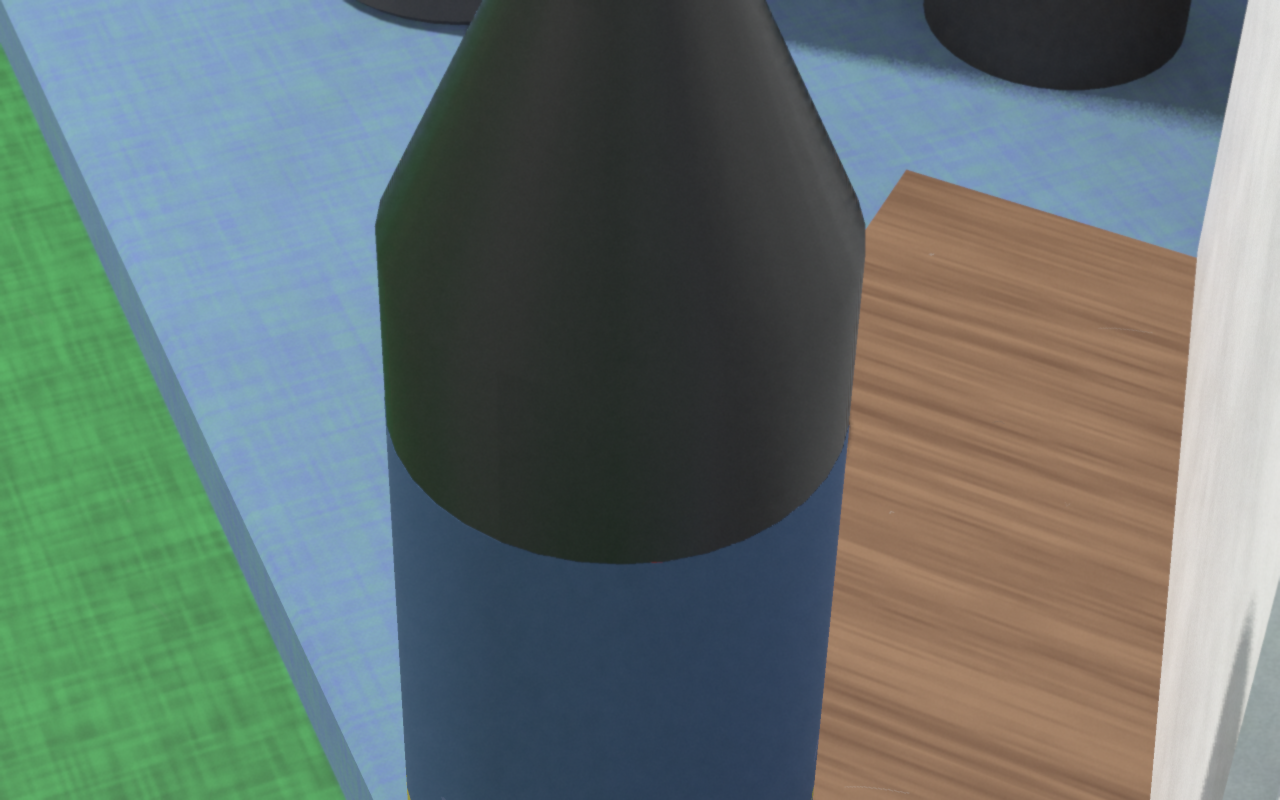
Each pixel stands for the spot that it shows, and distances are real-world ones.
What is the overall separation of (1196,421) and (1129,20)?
0.177 m

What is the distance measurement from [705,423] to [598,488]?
0.064ft

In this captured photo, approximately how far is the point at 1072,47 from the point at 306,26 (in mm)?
216

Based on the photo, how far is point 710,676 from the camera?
0.446 m

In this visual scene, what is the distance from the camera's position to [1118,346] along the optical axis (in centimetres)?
69.0

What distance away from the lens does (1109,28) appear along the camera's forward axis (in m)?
0.759

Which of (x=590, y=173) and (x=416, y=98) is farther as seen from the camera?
(x=416, y=98)

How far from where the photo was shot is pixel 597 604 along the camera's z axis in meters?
0.430

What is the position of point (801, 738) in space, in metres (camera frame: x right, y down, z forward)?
(0.028, 0.059, 0.481)

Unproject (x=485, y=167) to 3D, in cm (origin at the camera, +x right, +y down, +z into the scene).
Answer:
(-2.2, -3.3, 39.6)

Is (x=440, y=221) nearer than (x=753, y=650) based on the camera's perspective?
Yes

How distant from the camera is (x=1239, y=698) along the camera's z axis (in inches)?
16.65

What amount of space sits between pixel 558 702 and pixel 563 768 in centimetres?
1.6

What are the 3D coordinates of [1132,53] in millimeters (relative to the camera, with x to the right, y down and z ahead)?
(137, -97, 769)

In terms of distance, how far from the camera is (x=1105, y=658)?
61.3cm

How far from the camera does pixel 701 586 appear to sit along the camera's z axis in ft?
1.412

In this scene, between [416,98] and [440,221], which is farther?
[416,98]

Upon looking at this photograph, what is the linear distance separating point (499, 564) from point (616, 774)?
0.049m

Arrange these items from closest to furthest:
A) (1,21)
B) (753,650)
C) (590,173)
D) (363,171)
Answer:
(590,173) → (753,650) → (363,171) → (1,21)

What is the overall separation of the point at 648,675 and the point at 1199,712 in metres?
0.112

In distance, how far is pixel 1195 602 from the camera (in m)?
0.542

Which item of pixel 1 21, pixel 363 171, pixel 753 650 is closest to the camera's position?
pixel 753 650

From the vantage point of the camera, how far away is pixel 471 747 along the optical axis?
46.5 centimetres
